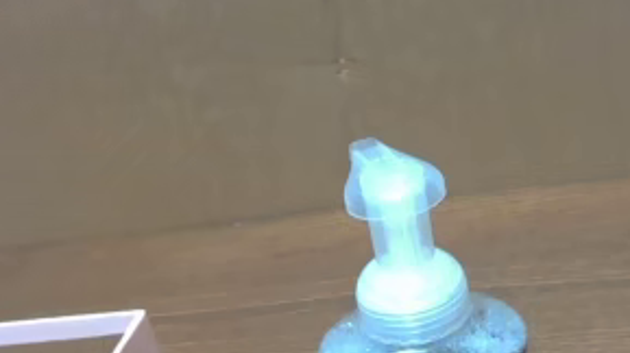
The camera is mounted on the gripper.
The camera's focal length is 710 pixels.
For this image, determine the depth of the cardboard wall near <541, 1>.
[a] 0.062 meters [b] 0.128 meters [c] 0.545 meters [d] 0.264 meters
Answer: [c] 0.545 meters
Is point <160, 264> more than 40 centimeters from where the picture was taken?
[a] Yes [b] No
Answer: [a] Yes
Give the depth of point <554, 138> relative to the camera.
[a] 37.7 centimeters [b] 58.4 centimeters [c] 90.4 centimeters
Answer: [b] 58.4 centimeters
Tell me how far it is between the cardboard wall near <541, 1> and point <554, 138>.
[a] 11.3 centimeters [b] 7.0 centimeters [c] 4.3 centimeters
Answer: [a] 11.3 centimeters
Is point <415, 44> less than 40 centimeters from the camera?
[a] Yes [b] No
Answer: [b] No
